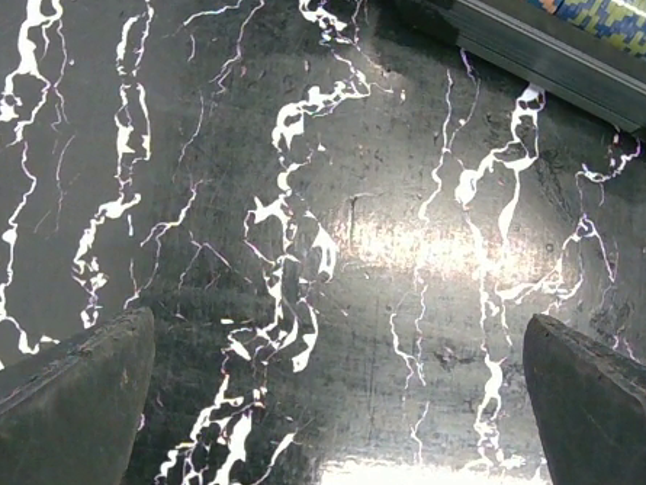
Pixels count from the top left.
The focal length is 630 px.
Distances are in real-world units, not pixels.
How far is the point at (x=375, y=289) to the point at (x=7, y=243)?
=> 199 millimetres
camera to the point at (x=553, y=103) distance pls
=> 364 millimetres
Estimate how far from the lens the point at (x=606, y=3) is.
=> 304 millimetres
What depth would a depth sensor at the camera report for the point at (x=449, y=395)?
=> 336 millimetres
What's the camera's distance to the point at (x=44, y=148)?
=> 349 millimetres
How far away does the point at (x=370, y=376) sit from the point where this was shot?
=> 337 millimetres
